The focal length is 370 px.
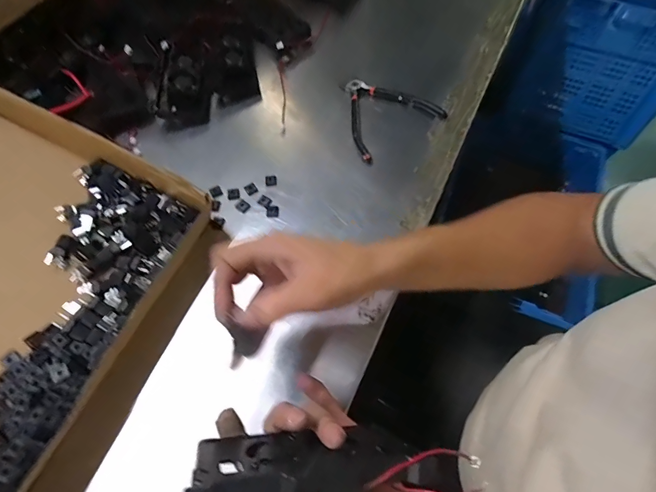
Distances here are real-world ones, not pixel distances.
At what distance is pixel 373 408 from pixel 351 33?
33.52 inches

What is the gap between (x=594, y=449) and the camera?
0.293 m

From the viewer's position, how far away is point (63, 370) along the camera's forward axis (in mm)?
337

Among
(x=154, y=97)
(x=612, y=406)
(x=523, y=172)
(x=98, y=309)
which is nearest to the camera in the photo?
(x=612, y=406)

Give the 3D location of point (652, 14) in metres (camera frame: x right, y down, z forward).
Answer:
(0.737, -0.527, 0.861)

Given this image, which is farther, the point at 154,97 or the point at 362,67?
the point at 362,67

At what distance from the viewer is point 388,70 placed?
2.362 feet

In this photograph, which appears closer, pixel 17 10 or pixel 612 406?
pixel 612 406

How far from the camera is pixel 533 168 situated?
1.207 meters

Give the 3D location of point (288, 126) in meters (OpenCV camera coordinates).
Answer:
(-0.053, -0.159, 0.496)

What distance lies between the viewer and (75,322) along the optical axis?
0.353 meters

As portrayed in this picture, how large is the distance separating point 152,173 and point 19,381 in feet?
0.739

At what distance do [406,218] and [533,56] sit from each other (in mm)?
901

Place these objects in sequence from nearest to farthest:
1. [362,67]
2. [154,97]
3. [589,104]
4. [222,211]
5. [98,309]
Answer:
[98,309] → [222,211] → [154,97] → [362,67] → [589,104]

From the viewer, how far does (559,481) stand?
30.9cm

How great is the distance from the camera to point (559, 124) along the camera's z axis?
3.539ft

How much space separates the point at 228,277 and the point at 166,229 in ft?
0.539

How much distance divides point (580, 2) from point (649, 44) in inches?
7.32

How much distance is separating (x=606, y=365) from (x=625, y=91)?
972 millimetres

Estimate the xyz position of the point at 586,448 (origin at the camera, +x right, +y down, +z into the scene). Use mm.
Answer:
(204, 160, 299)

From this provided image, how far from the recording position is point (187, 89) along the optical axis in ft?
1.648

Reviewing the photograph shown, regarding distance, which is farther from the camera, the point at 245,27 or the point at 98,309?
the point at 245,27

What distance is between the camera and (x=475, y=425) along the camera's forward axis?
456 millimetres
